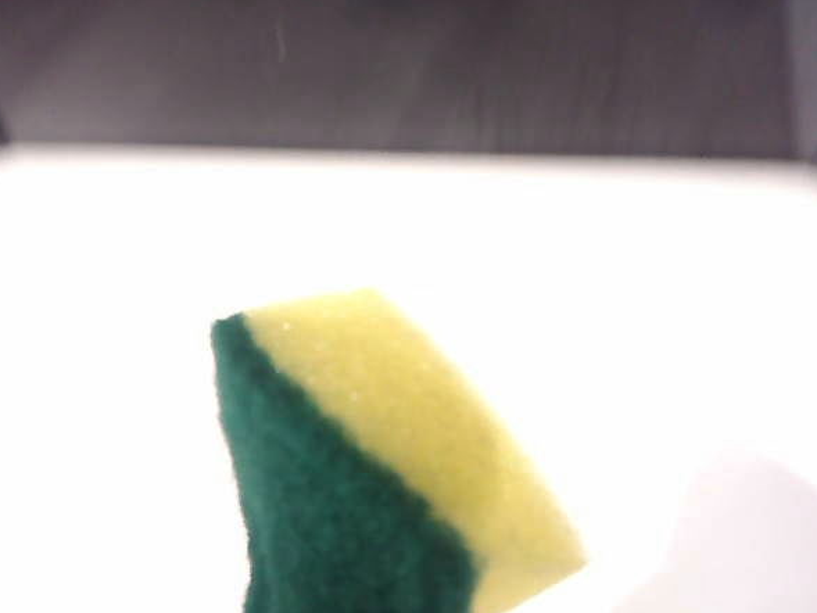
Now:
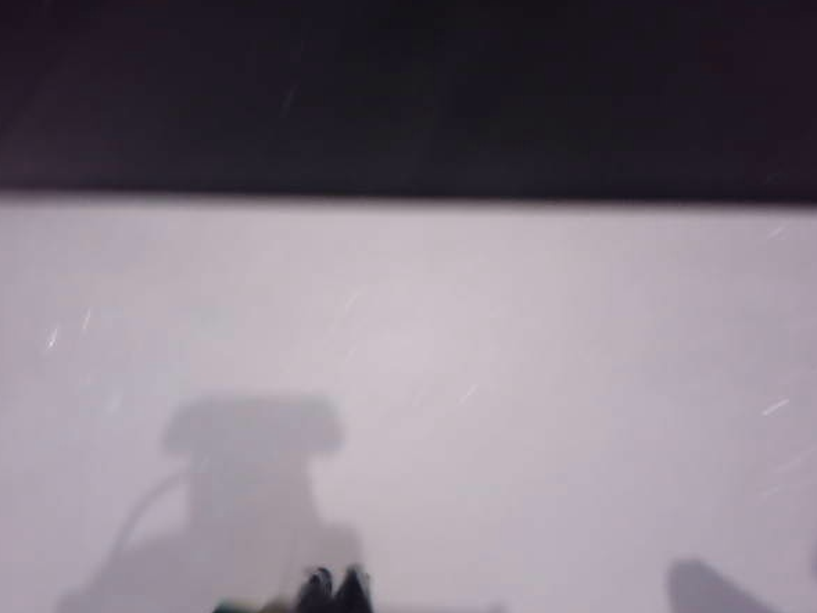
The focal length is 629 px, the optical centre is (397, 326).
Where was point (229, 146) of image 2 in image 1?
[232, 107]
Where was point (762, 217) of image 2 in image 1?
[637, 173]
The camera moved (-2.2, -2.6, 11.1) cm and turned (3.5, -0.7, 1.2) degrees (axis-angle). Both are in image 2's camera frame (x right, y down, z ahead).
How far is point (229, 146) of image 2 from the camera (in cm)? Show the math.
Match in image 1: (232, 107)
Lens distortion: small
Without the rotation = (232, 107) rotated by (-3.5, 0.7, -1.2) degrees = (239, 153)
Shift in x = 239 - 229 = 10 px
Pixels from centre = 239 - 397 = -158 px
Depth = (focal length × move right - pixels from centre × move ahead) / shift = (629 × (-2.2) - (-158) × 11.1) / 10 = (-1383.8 - (-1753.8)) / 10 = 370 / 10 = 37.0 cm
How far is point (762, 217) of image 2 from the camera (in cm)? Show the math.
Match in image 1: (637, 173)
Lens distortion: small
Without the rotation = (637, 173) rotated by (-3.5, 0.7, -1.2) degrees = (640, 208)
Shift in x = 640 - 762 = -122 px
Pixels from centre = 640 - 397 = 243 px
Depth = (focal length × move right - pixels from centre × move ahead) / shift = (629 × (-2.2) - 243 × 11.1) / (-122) = (-1383.8 - 2697.3) / (-122) = -4081.1 / (-122) = 33.5 cm
